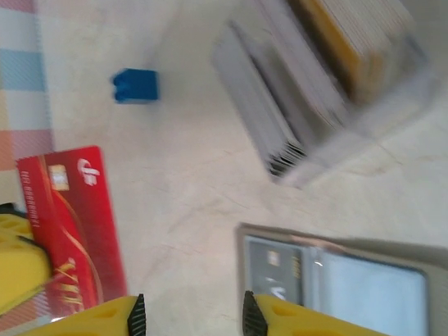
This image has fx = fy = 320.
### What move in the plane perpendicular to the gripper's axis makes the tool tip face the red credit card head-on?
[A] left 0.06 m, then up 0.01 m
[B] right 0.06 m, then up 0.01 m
A

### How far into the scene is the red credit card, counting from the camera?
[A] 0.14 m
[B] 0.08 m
A

